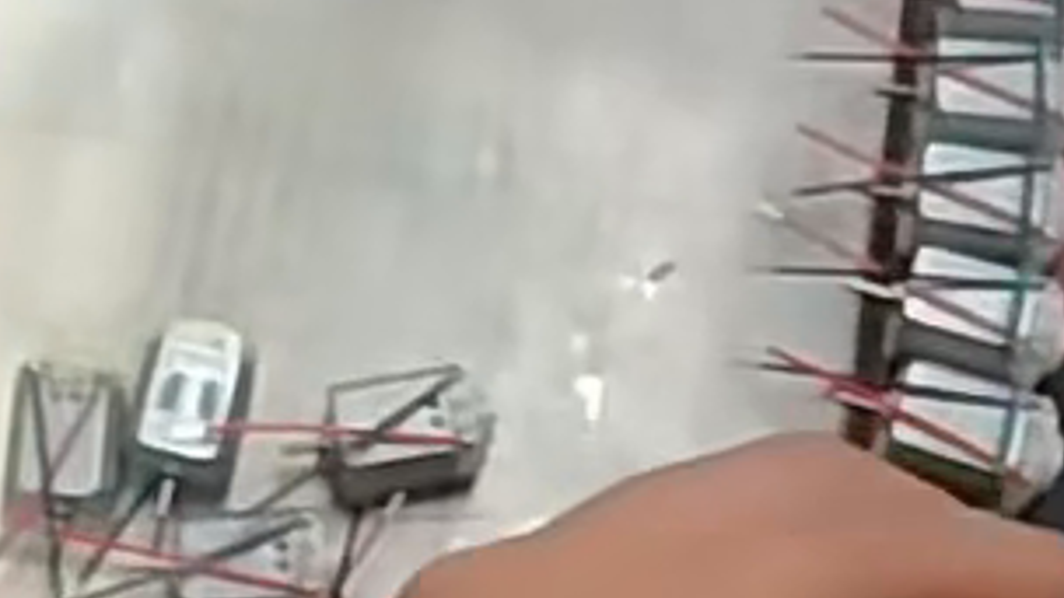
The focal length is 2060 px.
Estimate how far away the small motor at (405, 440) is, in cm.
35.7
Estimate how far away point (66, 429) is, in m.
0.347
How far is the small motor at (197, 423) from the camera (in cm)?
35.7
